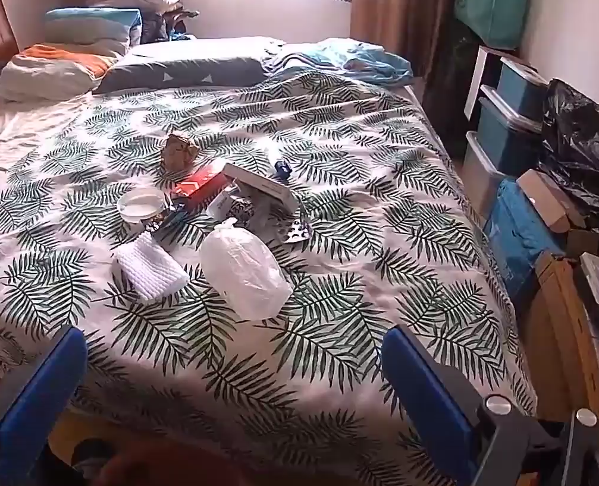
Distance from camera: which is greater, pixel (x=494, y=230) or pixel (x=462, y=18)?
Pixel (x=462, y=18), by depth.

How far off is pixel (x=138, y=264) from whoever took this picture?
It's roughly 491 millimetres from the lens.

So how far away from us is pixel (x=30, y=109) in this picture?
That's 1030 millimetres.

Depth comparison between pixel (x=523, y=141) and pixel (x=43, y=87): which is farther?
Looks like pixel (x=523, y=141).

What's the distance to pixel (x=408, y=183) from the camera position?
The camera is 732 millimetres from pixel (x=408, y=183).

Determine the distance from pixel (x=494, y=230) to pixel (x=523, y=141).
approx 417 millimetres

